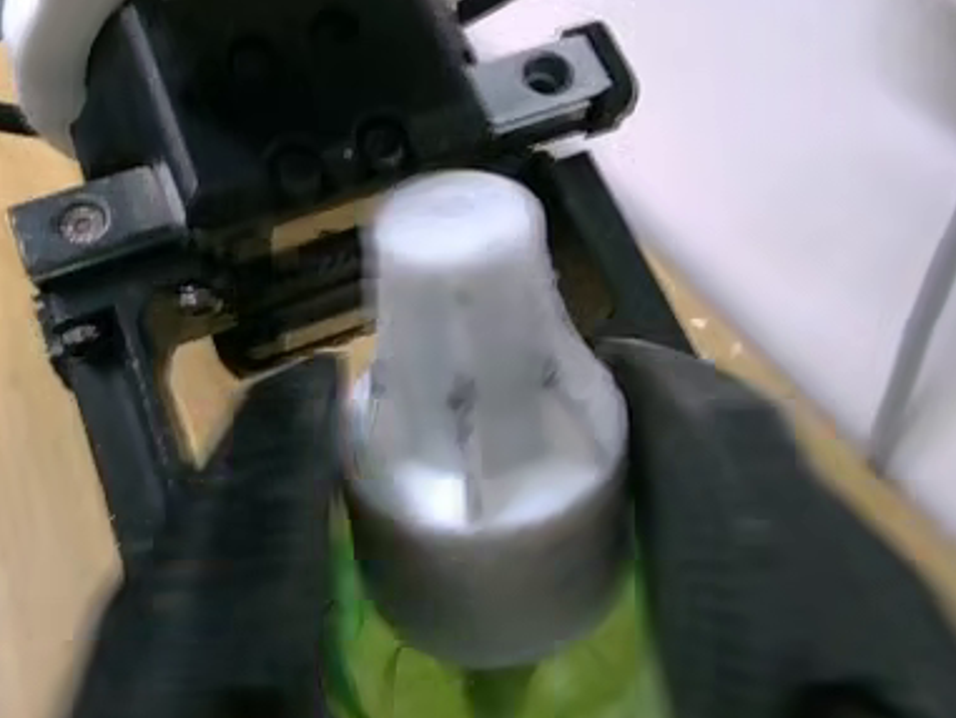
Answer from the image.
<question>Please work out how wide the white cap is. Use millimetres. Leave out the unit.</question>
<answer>24</answer>
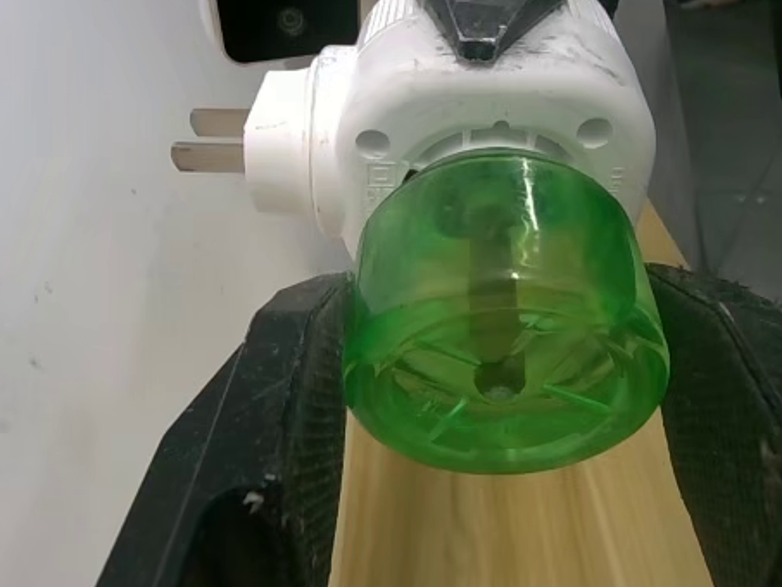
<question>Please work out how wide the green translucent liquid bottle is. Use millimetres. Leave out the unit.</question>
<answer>38</answer>
